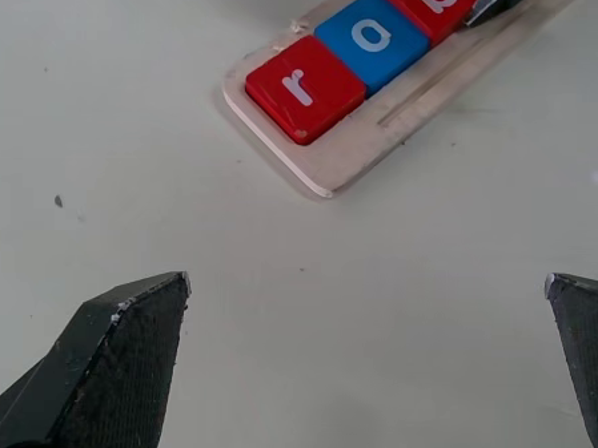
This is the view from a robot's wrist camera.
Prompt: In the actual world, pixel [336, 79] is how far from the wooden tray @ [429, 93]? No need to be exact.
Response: Approx. 3 centimetres

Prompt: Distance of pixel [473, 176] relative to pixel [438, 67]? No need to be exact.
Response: Approx. 4 centimetres

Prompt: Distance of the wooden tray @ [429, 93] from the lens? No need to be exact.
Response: Approx. 18 centimetres

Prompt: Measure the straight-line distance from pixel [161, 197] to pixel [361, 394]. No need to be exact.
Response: Approx. 8 centimetres

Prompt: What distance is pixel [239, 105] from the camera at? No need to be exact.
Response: Approx. 17 centimetres

